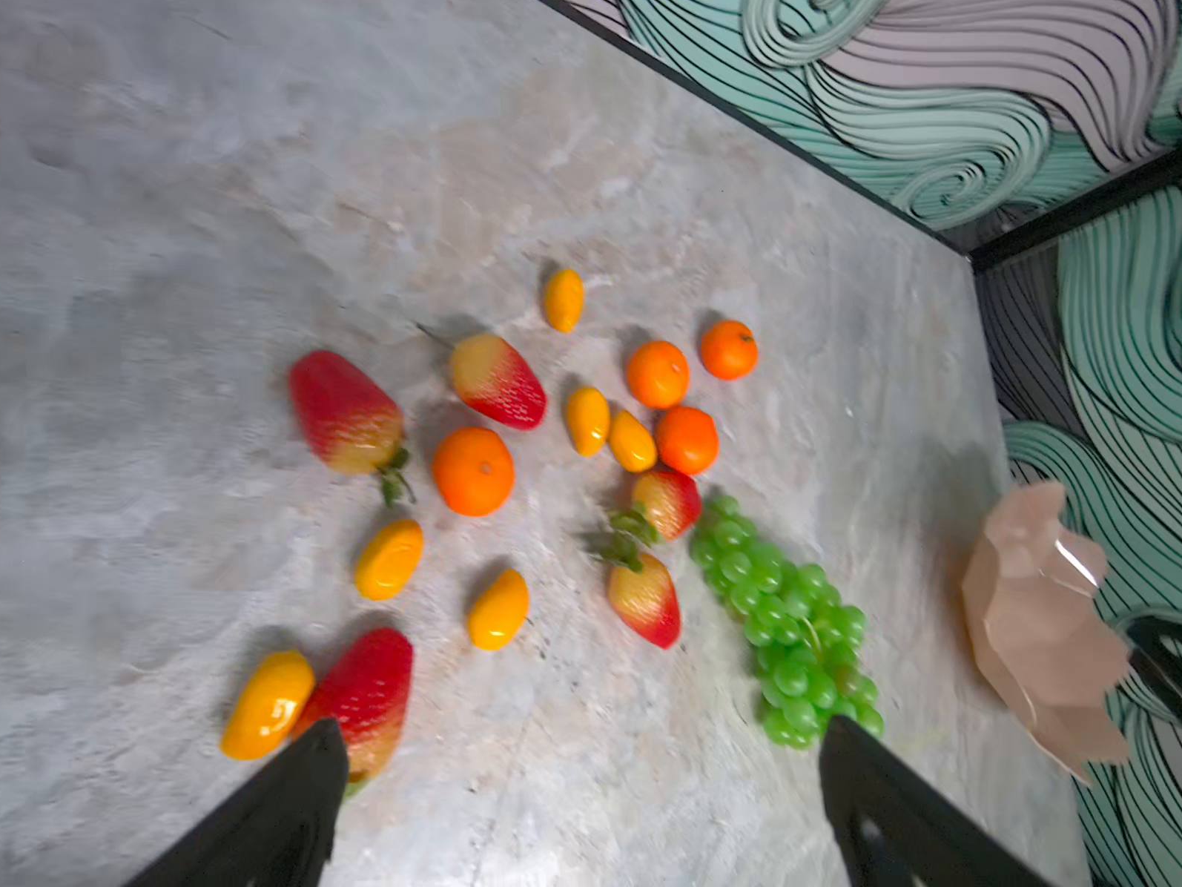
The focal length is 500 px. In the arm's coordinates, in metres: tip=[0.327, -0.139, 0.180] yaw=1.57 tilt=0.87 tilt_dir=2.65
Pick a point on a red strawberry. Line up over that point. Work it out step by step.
Red strawberry: at (493, 378)
Where the gripper would land: (414, 655)
Offset right in the picture ≈ 0.026 m
Offset up in the picture ≈ 0.128 m
Picture right, in the arm's axes = (cos(yaw), sin(yaw)) = (cos(1.57), sin(1.57)) = (0.001, 1.000)
Picture up, in the arm's axes = (-sin(yaw), cos(yaw)) = (-1.000, 0.001)
Move = offset right × picture right + offset up × picture up = 0.026 × (0.001, 1.000) + 0.128 × (-1.000, 0.001) = (-0.128, 0.026) m
Target = tip + move = (0.327, -0.139) + (-0.128, 0.026) = (0.199, -0.113) m
Distance to move = √((-0.128)² + 0.026²) = 0.131 m
Lined up before the move (within 0.02 m)? 0.131 ≥ 0.02, so no
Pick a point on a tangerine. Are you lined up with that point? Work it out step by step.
Tangerine: at (473, 471)
Where the gripper would land: (414, 655)
Offset right in the picture ≈ 0.018 m
Offset up in the picture ≈ 0.080 m
Picture right, in the arm's axes = (cos(yaw), sin(yaw)) = (cos(1.57), sin(1.57)) = (0.001, 1.000)
Picture up, in the arm's axes = (-sin(yaw), cos(yaw)) = (-1.000, 0.001)
Move = offset right × picture right + offset up × picture up = 0.018 × (0.001, 1.000) + 0.080 × (-1.000, 0.001) = (-0.080, 0.018) m
Target = tip + move = (0.327, -0.139) + (-0.080, 0.018) = (0.247, -0.121) m
Distance to move = √((-0.080)² + 0.018²) = 0.082 m
Lined up (within 0.02 m)? 0.082 ≥ 0.02, so no
